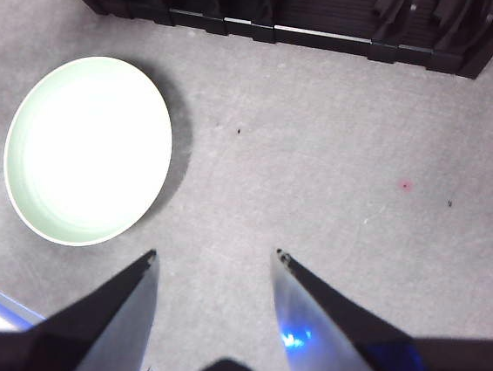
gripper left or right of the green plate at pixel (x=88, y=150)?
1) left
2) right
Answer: 2
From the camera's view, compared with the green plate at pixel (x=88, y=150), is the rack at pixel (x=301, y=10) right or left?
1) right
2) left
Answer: 1
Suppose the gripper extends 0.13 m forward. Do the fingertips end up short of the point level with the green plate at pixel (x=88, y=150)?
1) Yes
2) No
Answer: 1
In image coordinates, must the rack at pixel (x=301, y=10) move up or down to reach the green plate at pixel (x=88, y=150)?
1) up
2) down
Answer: 2
